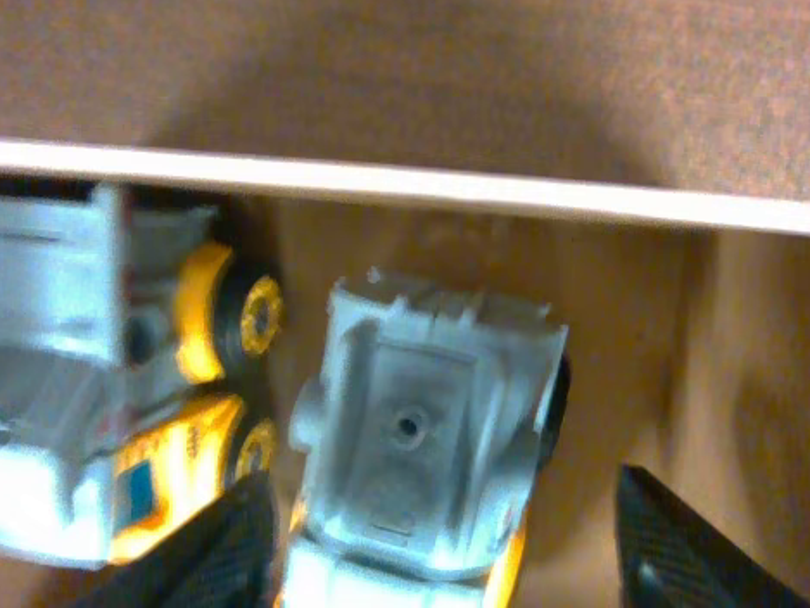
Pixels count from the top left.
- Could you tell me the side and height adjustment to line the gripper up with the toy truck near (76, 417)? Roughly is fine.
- left 73 mm, up 1 mm
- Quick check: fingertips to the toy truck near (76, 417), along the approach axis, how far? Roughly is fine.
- 21 mm
